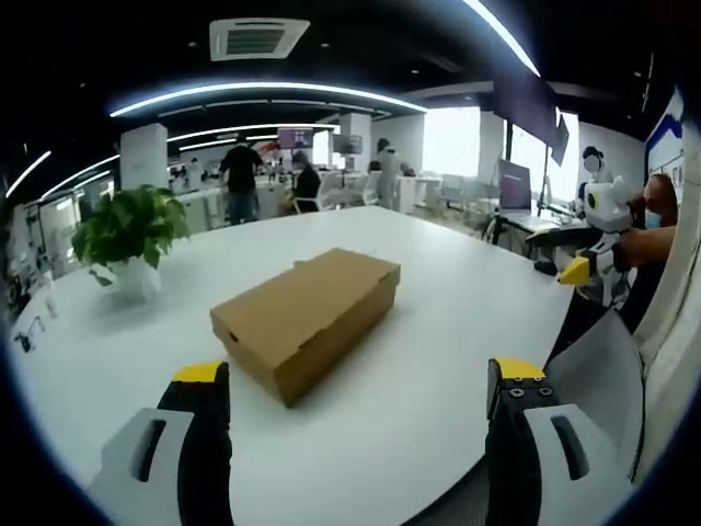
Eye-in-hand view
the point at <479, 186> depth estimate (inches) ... 162.9
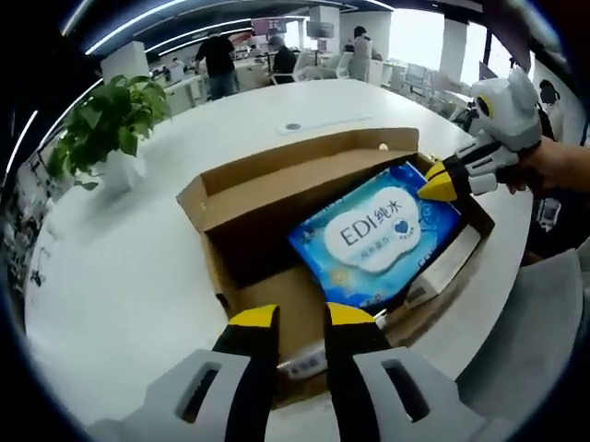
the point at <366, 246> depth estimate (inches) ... 7.0
